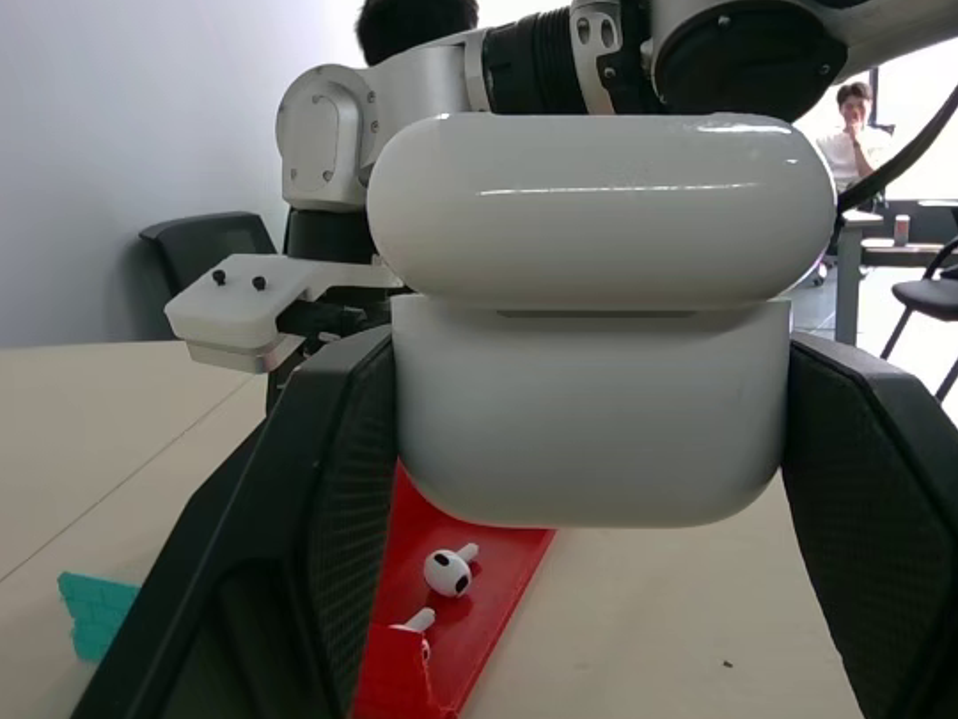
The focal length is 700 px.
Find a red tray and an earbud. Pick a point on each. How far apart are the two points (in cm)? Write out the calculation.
Red tray: pixel (462, 648), depth ≈ 26.4 cm
Earbud: pixel (446, 568), depth ≈ 28.3 cm
Gap across the image ≈ 2.5 cm
Depth gap = 28.3 - 26.4 = 1.9 cm
Straight-line distance = sqrt(gap across the image^2 + depth gap^2) = sqrt(2.5^2 + 1.9^2) = 3.1 cm
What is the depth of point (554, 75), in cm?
28.0
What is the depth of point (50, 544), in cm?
37.7
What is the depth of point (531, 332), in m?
0.09
